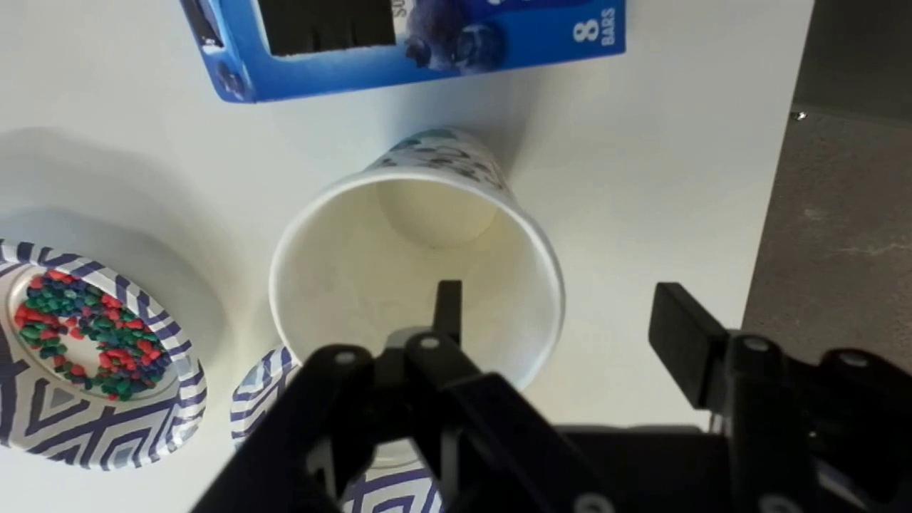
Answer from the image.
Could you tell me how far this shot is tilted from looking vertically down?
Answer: 27°
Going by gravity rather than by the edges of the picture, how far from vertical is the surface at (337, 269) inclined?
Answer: 4°
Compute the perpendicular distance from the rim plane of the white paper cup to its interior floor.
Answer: 5 inches
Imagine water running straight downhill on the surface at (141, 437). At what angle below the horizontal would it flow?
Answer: 63°
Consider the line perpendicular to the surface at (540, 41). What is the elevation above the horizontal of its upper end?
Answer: 86°
